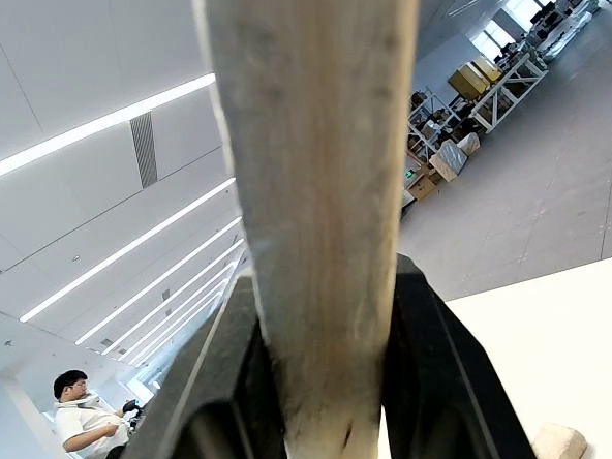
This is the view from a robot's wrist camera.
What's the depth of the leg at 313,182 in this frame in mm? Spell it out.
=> Forty-nine millimetres.
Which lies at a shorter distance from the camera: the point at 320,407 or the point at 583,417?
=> The point at 320,407.
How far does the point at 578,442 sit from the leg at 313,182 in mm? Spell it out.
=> Three hundred eighty-six millimetres.
